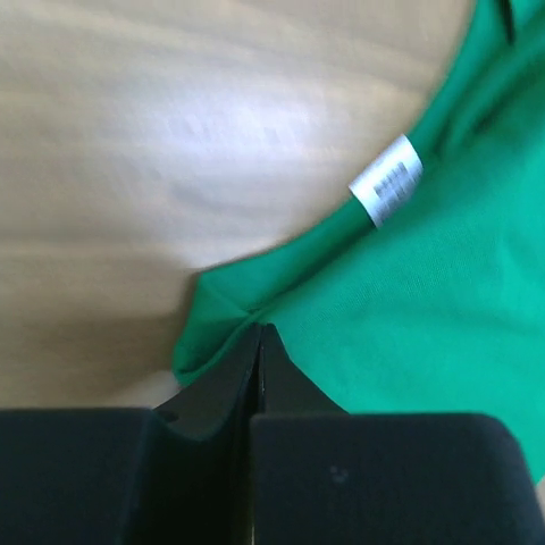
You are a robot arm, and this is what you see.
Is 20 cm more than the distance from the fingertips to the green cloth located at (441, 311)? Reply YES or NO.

YES.

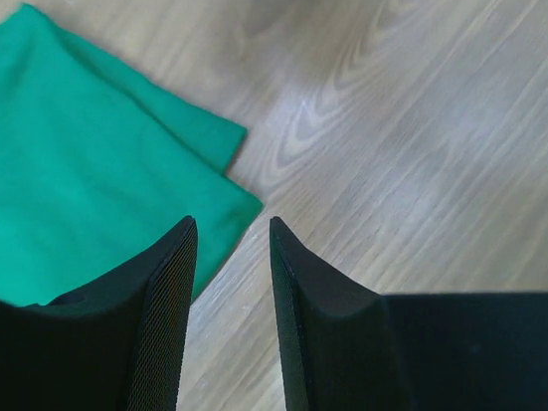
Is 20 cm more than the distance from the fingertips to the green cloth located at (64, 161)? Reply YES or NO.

YES.

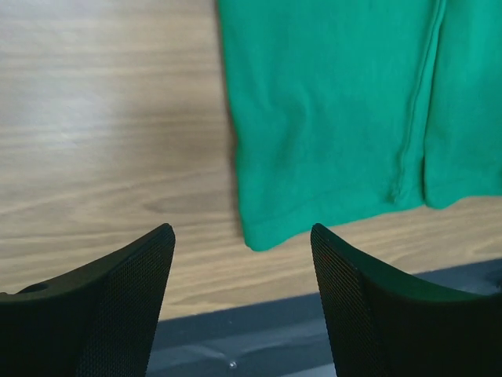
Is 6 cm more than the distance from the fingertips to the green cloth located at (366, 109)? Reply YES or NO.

NO.

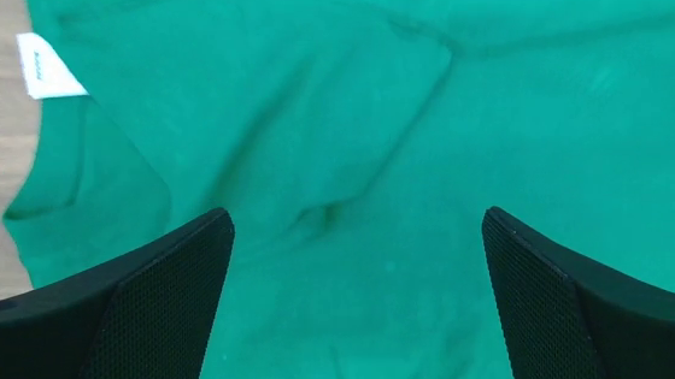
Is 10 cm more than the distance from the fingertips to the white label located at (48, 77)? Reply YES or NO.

NO.

